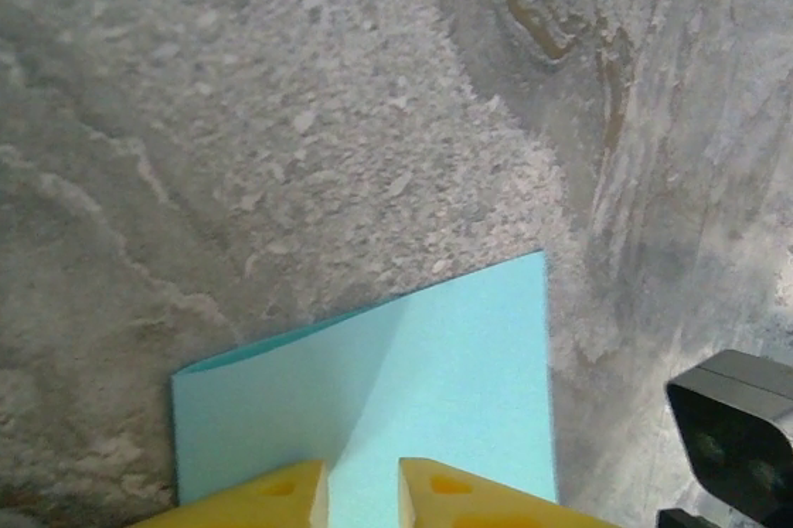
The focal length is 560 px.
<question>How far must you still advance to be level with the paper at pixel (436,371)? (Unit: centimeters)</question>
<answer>2.5 centimeters</answer>
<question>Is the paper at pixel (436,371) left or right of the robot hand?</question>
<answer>Right</answer>
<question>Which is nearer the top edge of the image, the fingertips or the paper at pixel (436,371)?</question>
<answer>The paper at pixel (436,371)</answer>
